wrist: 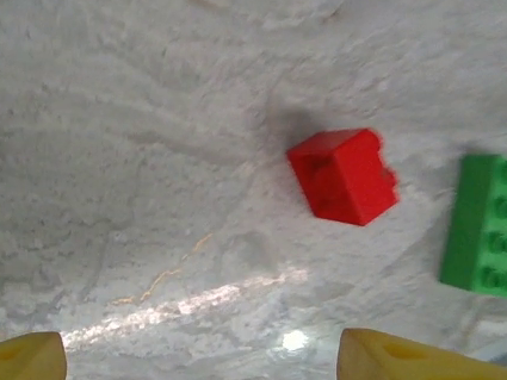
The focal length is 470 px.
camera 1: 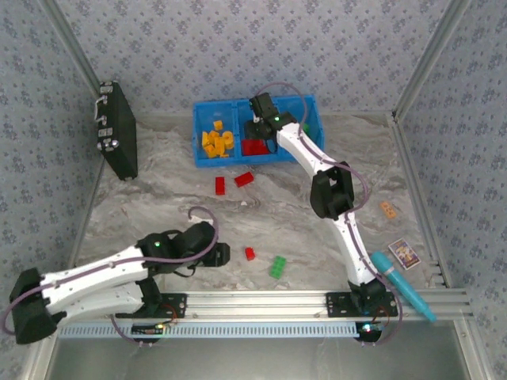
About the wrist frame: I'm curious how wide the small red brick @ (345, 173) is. I'd say 0.034 m.
